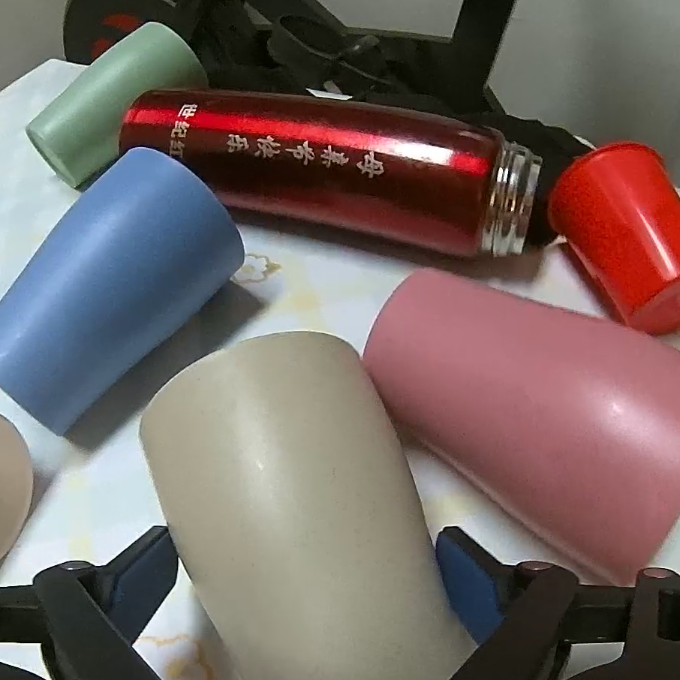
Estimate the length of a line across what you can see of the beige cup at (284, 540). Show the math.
Physical size ≈ 5.7 cm
Edges: (189, 575), (416, 493)
Apparent size = √((416 - 189)² + (575 - 493)²) = 241 px
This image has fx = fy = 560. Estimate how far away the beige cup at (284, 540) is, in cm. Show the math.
Distance = focal length × physical size / apparent size = 560 × 5.7 / 241 = 13.2 cm
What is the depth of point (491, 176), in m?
0.197
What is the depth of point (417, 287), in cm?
16.8
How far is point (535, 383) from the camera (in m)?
0.138
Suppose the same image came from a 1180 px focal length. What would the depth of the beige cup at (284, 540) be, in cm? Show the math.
Distance = focal length × physical size / apparent size = 1180 × 5.7 / 241 = 27.9 cm
